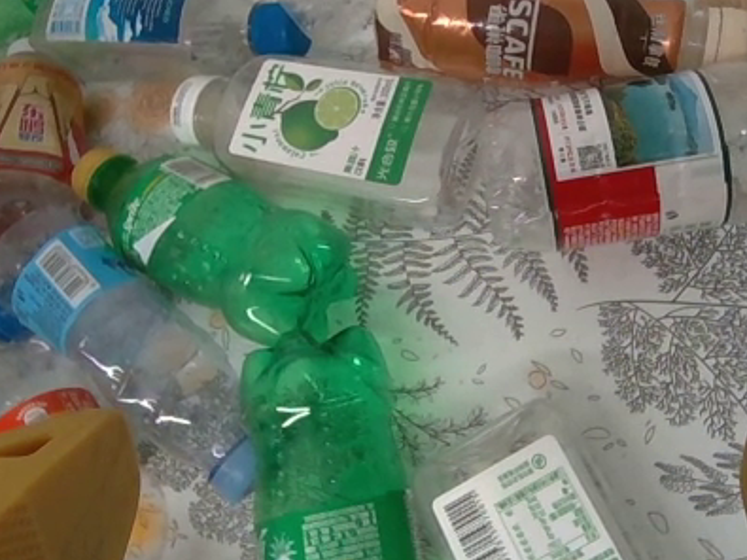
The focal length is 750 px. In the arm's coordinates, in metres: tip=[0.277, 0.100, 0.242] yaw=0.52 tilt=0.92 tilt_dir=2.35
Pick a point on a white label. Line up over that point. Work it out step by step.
White label: pixel (532, 545)
Where the gripper would land: (623, 483)
Offset right in the image ≈ -0.029 m
Offset up in the image ≈ -0.020 m
Image right, in the arm's axes = (cos(yaw), sin(yaw)) = (cos(0.52), sin(0.52)) = (0.868, 0.497)
Image up, in the arm's axes = (-sin(yaw), cos(yaw)) = (-0.497, 0.868)
Move = offset right × image right + offset up × image up = -0.029 × (0.868, 0.497) + (-0.020) × (-0.497, 0.868) = (-0.015, -0.032) m
New position = tip + move = (0.277, 0.100) + (-0.015, -0.032) = (0.262, 0.068) m
Distance to move = √((-0.015)² + (-0.032)²) = 0.035 m
Lined up before the move (within 0.02 m)? 0.035 ≥ 0.02, so no
